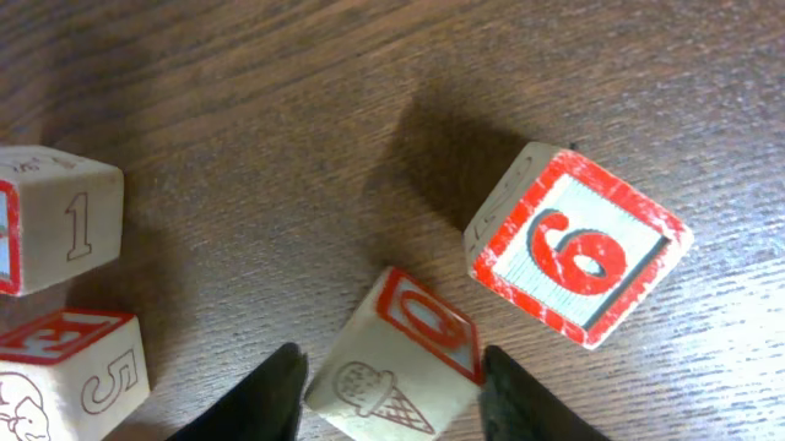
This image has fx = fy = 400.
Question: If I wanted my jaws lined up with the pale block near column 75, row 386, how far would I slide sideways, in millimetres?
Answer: 85 mm to the left, roughly.

